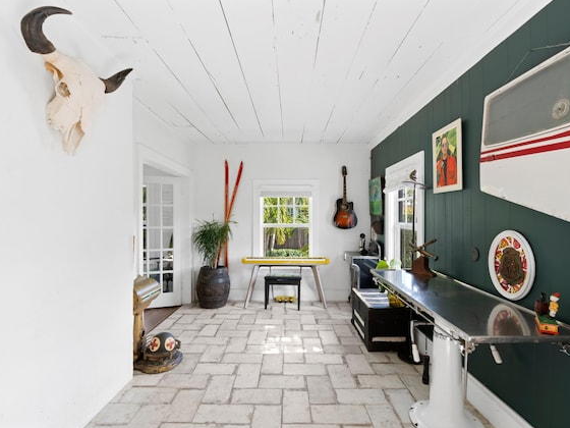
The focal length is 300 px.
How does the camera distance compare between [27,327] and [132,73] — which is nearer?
[27,327]

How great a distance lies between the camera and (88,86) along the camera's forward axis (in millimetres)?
1653

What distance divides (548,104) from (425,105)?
4.95 feet

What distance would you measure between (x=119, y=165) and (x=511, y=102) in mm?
2435

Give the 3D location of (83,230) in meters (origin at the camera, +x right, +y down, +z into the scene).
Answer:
(-1.18, 0.10, 1.79)

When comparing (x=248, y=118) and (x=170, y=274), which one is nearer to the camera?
(x=248, y=118)

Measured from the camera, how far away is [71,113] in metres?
1.58

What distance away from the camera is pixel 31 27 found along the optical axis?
4.37 ft

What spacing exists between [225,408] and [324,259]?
2570 millimetres

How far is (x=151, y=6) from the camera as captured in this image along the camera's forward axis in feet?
5.40

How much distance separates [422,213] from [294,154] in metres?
2.37

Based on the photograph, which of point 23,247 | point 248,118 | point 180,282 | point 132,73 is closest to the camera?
point 23,247

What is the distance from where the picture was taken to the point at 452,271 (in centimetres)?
229

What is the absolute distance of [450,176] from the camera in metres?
2.26

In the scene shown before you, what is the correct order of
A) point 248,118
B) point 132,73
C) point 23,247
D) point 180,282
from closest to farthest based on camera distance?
point 23,247, point 132,73, point 248,118, point 180,282

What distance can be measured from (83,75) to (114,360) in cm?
183

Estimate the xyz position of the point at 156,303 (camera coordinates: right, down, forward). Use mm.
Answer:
(-1845, 1278, 4353)

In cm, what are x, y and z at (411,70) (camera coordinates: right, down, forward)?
(99, -112, 237)

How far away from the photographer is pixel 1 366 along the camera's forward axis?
128 cm

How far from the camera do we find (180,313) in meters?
4.01

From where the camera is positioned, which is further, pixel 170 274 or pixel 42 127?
pixel 170 274

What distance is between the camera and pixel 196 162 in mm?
4677

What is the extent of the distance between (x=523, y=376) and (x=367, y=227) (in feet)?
10.2
